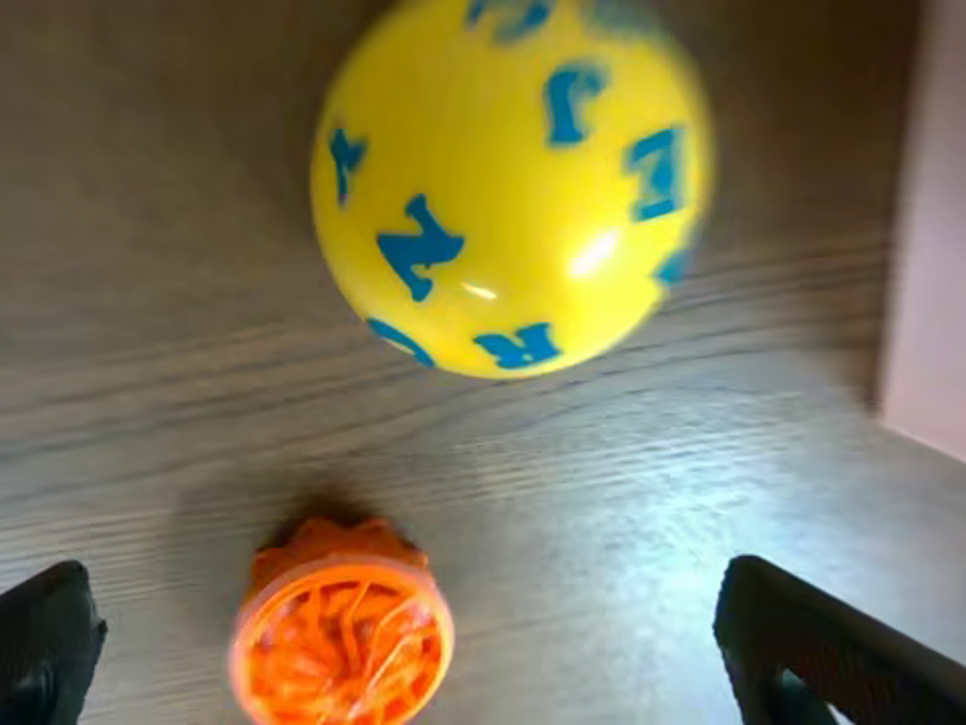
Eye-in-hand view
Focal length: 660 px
Which of the orange toy or the yellow ball could be slid right, as the camera sees it, without getting any closer to the other?
A) the orange toy
B) the yellow ball
B
To crop this photo so the orange toy is cut out but the yellow ball stays in, which side should be trimmed: left or right?
A) right
B) left
B
